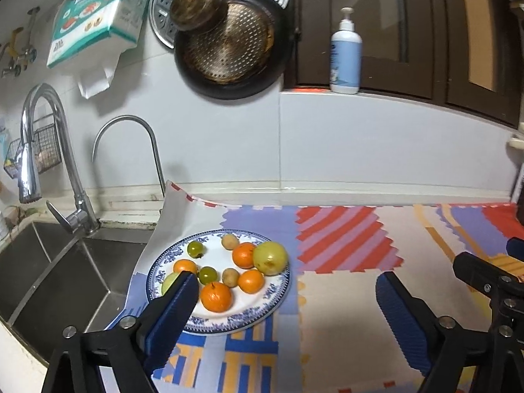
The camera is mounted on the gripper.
(1) A person facing toward the camera: which side of the big orange at (x=216, y=295) is the soap bottle at (x=346, y=43) on for them, right or left?
(A) left (B) right
Solution: A
(2) To make the big orange at (x=216, y=295)'s bounding box enclose the soap bottle at (x=346, y=43) as well, do you extend it on the right or left side?
(A) left (B) right
Solution: B
